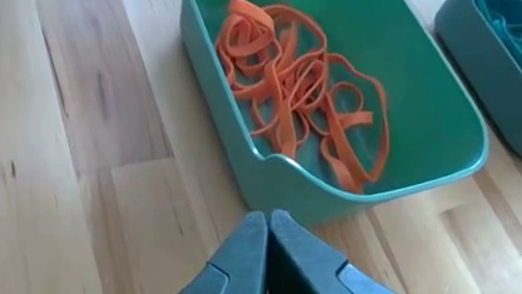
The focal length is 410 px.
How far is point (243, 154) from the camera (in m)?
0.164
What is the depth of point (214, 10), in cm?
23.1
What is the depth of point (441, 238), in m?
0.216
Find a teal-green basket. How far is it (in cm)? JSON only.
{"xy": [426, 135], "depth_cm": 19.4}
